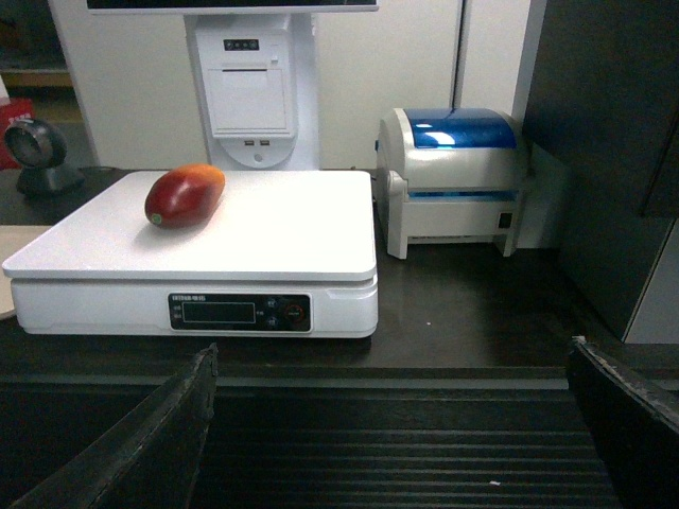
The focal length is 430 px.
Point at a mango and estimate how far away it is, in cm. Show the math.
Position in the image: (185, 194)
Endpoints: (148, 196), (221, 196)
Size in pixels = 221 - 148 = 73 px
Real size ~ 7.4 cm
Distance from the camera = focal length * real size / size in pixels = 430 * 7.4 / 73 = 43.6 cm
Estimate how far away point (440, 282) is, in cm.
52.5
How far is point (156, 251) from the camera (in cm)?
41.1
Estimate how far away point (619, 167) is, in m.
0.325
